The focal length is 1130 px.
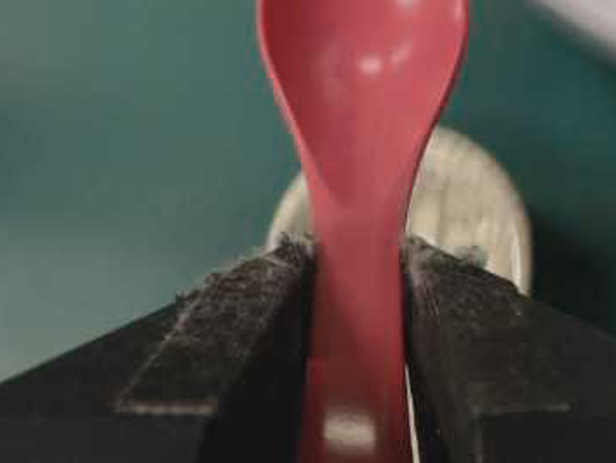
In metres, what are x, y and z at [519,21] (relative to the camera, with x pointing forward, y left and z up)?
(0.314, -0.059, 0.059)

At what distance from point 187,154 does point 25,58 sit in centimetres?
6.4

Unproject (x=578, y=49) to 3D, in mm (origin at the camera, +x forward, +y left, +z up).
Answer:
(307, -74, 50)

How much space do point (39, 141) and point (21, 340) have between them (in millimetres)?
60

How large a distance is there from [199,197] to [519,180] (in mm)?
87

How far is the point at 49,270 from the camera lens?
1.015ft

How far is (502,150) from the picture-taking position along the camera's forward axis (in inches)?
11.73

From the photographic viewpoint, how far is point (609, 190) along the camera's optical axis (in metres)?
0.29

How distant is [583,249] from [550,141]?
32 mm

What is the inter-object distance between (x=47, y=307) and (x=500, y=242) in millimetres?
124

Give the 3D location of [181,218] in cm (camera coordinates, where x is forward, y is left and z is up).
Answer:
(30.8, 3.4, 0.4)

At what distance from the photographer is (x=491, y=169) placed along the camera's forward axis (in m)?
0.26

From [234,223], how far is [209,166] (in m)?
0.02

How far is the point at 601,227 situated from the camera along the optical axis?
283 mm

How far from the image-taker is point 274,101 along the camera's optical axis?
0.32 metres

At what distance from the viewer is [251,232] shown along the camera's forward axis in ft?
0.99

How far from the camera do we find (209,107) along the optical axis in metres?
0.32

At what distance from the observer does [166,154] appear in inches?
12.53
